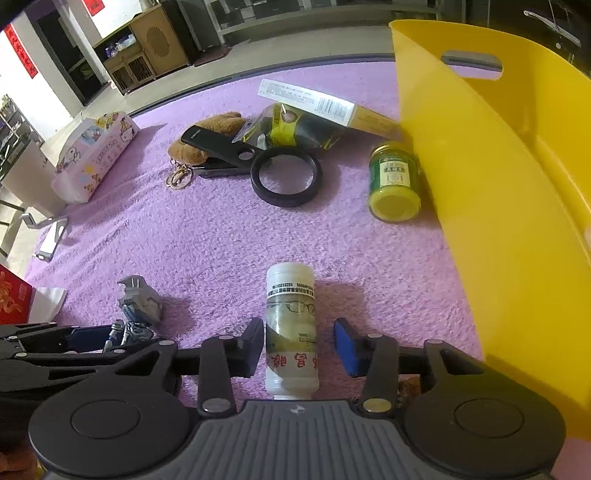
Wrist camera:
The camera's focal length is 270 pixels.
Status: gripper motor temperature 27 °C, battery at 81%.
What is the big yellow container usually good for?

Holding or carrying things

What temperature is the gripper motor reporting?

The gripper motor is reporting 27 °C.

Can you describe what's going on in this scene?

A black gripper reaches over a surface covered with a purple cloth, with a white-capped bottle standing between its jaws. Small items such as a jar, a box, a black ring-shaped object and a grey figurine are spread around, and a big yellow container is on the right. A room with a wooden cabinet and a pale floor is visible in the background.

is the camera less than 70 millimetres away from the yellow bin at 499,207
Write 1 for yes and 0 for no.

0

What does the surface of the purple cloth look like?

It has a soft, fuzzy texture like a towel.

